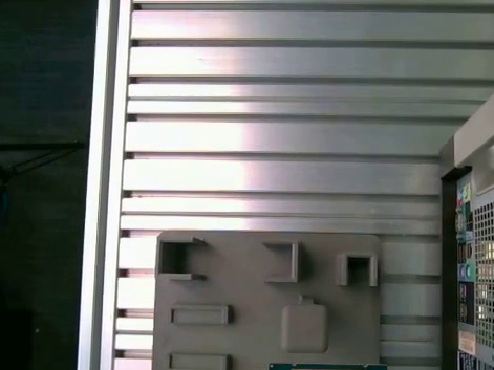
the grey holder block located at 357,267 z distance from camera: 39 centimeters.
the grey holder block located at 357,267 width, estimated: 4 centimeters.
